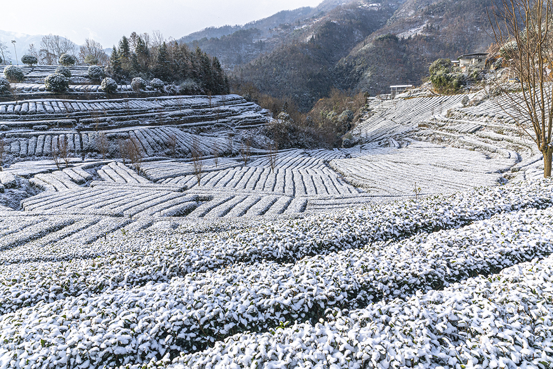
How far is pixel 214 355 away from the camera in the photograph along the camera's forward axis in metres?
4.60

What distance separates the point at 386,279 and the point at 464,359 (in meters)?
2.62

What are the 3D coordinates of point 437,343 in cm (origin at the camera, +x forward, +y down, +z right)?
(446, 264, 267)

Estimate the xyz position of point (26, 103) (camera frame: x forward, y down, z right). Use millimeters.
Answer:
(44406, -13379, -41342)

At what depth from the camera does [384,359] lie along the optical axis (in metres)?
4.28

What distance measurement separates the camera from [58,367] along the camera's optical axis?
4.56 metres

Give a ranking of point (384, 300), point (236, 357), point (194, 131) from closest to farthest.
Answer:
1. point (236, 357)
2. point (384, 300)
3. point (194, 131)

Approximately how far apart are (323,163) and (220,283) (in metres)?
31.1

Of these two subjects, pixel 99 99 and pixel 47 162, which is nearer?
pixel 47 162

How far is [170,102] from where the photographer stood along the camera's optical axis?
54531 millimetres

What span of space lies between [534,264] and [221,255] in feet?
28.0

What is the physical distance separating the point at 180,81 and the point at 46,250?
64.2 metres

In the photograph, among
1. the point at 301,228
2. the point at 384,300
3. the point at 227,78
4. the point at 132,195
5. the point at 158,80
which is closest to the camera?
the point at 384,300

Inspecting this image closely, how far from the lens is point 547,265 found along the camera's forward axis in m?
6.35

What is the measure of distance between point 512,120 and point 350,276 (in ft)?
146

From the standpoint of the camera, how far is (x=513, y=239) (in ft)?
26.6

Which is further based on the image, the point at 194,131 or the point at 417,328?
the point at 194,131

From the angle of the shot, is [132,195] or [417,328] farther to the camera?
[132,195]

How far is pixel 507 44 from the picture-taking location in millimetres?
12750

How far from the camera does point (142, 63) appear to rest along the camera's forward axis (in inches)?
2613

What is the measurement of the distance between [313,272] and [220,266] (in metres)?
3.09

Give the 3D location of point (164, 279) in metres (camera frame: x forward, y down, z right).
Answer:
(8.06, 2.85, -3.36)

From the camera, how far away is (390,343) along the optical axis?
176 inches
